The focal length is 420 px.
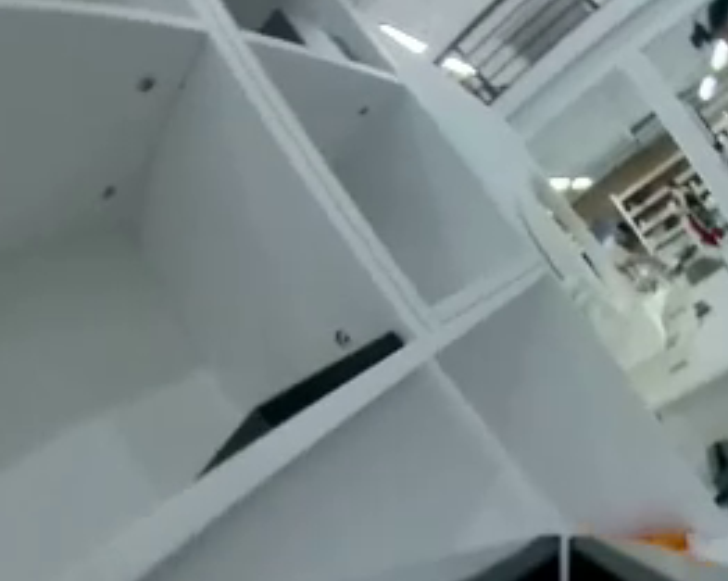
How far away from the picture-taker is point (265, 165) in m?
0.339

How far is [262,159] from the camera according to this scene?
33.9 centimetres

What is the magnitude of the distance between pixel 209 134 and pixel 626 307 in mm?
1601

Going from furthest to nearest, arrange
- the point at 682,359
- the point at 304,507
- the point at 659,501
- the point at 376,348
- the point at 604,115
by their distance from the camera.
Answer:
1. the point at 604,115
2. the point at 682,359
3. the point at 659,501
4. the point at 304,507
5. the point at 376,348

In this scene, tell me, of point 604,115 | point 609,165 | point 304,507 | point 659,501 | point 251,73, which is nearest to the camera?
point 251,73

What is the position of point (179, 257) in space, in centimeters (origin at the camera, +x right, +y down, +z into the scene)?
(-18.5, -3.4, 44.3)

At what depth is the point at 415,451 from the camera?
0.532 metres

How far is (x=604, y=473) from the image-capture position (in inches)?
20.38

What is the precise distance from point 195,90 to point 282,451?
1.057ft

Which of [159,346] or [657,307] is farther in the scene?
[657,307]

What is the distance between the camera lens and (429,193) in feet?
1.899

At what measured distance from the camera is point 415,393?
0.598 meters

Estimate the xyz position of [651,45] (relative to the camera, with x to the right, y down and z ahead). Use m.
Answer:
(2.311, -2.313, 2.888)

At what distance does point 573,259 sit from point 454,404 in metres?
0.903

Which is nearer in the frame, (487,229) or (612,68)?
(487,229)

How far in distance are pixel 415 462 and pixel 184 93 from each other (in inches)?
18.69

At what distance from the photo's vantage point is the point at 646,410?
462 mm

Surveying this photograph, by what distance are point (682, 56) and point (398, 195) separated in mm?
4190

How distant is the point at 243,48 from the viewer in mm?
368

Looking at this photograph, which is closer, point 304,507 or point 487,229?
point 304,507

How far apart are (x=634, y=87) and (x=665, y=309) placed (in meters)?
2.868

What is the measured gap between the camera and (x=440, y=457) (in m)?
0.548

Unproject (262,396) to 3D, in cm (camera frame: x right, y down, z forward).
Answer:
(-10.0, 9.8, 41.6)
